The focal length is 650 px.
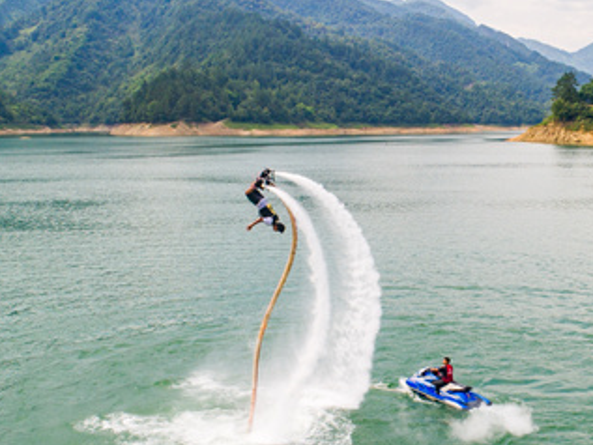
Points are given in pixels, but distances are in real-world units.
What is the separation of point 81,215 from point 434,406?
212 feet

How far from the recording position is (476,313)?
38.1 meters

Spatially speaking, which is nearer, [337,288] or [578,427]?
[578,427]

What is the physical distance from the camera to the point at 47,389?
29409 millimetres

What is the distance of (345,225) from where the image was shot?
31.6m

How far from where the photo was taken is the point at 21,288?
46.5m

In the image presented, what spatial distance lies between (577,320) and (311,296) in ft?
56.3

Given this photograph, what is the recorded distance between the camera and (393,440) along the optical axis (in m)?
23.9

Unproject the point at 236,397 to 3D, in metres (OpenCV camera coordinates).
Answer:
(-2.57, 7.62, 28.23)

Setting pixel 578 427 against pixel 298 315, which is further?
pixel 298 315

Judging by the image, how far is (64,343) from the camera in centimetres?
3513

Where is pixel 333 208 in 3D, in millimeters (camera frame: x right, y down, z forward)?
(1687, -605, 28730)

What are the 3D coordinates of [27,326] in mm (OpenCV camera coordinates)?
(-15380, 5992, 38182)

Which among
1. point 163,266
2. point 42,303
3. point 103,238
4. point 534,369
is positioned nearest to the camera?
point 534,369

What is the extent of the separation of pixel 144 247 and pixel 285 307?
23.4 meters

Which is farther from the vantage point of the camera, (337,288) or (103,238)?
(103,238)

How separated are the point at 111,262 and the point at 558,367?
37384mm

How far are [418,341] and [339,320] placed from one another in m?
4.32

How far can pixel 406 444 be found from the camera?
77.6 feet

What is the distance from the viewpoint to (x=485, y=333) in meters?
34.6

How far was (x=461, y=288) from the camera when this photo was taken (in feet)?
143

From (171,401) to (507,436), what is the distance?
45.8ft

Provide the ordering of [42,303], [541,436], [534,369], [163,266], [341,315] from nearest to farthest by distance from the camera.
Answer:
[541,436] → [534,369] → [341,315] → [42,303] → [163,266]
